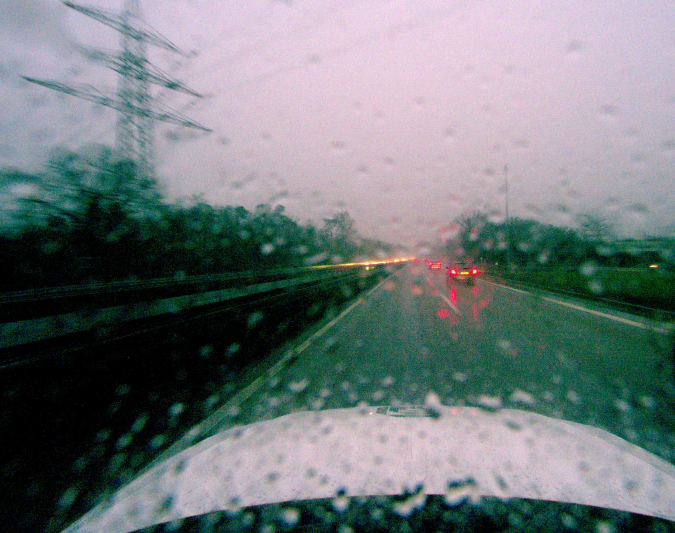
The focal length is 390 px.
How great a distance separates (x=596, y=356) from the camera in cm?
552

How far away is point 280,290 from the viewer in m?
11.6

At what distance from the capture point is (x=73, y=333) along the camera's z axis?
5328 mm

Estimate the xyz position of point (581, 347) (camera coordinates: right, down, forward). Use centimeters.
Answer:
(423, 140, 616)

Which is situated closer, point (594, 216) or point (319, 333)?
point (319, 333)

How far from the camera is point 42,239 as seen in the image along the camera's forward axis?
42.2 m

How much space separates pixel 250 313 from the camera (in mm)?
8404

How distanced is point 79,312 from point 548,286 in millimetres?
18230

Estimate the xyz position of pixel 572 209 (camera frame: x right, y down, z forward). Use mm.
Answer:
(8532, -2056, 12897)

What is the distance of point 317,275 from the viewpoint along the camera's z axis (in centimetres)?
1567

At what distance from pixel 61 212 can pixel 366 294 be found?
4814 centimetres

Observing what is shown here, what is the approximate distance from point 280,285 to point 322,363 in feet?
19.7

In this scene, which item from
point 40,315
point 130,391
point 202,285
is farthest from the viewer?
point 202,285

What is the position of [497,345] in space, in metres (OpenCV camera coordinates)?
(2.88, 1.40, 6.58)

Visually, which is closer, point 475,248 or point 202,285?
point 202,285

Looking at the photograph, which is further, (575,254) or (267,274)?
(575,254)

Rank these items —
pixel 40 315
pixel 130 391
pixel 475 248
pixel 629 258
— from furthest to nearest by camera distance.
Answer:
pixel 475 248 → pixel 629 258 → pixel 130 391 → pixel 40 315

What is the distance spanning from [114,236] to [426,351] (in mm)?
54243

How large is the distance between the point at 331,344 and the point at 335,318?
132 inches

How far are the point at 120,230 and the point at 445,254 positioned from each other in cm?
4092

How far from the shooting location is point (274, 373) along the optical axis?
562 cm

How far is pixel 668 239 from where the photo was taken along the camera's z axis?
38.3 ft

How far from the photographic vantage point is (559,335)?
705 cm
